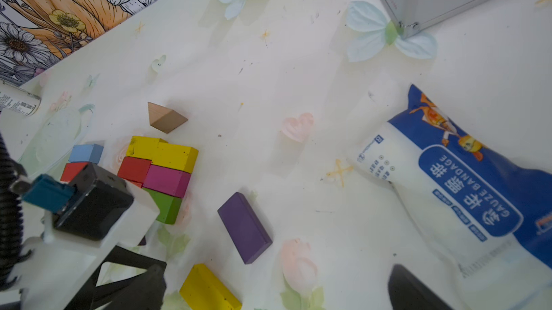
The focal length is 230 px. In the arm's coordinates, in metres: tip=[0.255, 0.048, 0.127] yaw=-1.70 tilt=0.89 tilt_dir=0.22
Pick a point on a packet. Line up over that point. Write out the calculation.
Packet: pixel (484, 200)
Where the gripper would land: (330, 255)
Offset right in the picture ≈ 0.103 m
Offset up in the picture ≈ 0.035 m
Picture right, in the arm's axes = (cos(yaw), sin(yaw)) = (cos(-1.70), sin(-1.70)) = (-0.129, -0.992)
Picture up, in the arm's axes = (-sin(yaw), cos(yaw)) = (0.992, -0.129)
Move = offset right × picture right + offset up × picture up = 0.103 × (-0.129, -0.992) + 0.035 × (0.992, -0.129) = (0.021, -0.107) m
Goal = tip + move = (0.255, 0.048) + (0.021, -0.107) = (0.276, -0.059) m
Length of the move = √(0.021² + (-0.107)²) = 0.109 m
Lined up to begin with (within 0.02 m)? 0.109 ≥ 0.02, so no
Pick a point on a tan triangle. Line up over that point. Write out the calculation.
Tan triangle: pixel (165, 118)
Where the gripper would land: (330, 255)
Offset right in the picture ≈ -0.203 m
Offset up in the picture ≈ 0.150 m
Picture right, in the arm's axes = (cos(yaw), sin(yaw)) = (cos(-1.70), sin(-1.70)) = (-0.129, -0.992)
Picture up, in the arm's axes = (-sin(yaw), cos(yaw)) = (0.992, -0.129)
Move = offset right × picture right + offset up × picture up = -0.203 × (-0.129, -0.992) + 0.150 × (0.992, -0.129) = (0.175, 0.182) m
Goal = tip + move = (0.255, 0.048) + (0.175, 0.182) = (0.430, 0.230) m
Length of the move = √(0.175² + 0.182²) = 0.252 m
Lined up to begin with (within 0.02 m)? 0.252 ≥ 0.02, so no
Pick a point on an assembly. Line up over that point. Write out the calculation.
Assembly: pixel (161, 172)
Where the gripper would land: (330, 255)
Offset right in the picture ≈ -0.200 m
Offset up in the picture ≈ 0.083 m
Picture right, in the arm's axes = (cos(yaw), sin(yaw)) = (cos(-1.70), sin(-1.70)) = (-0.129, -0.992)
Picture up, in the arm's axes = (-sin(yaw), cos(yaw)) = (0.992, -0.129)
Move = offset right × picture right + offset up × picture up = -0.200 × (-0.129, -0.992) + 0.083 × (0.992, -0.129) = (0.108, 0.188) m
Goal = tip + move = (0.255, 0.048) + (0.108, 0.188) = (0.363, 0.236) m
Length of the move = √(0.108² + 0.188²) = 0.217 m
Lined up to begin with (within 0.02 m)? 0.217 ≥ 0.02, so no
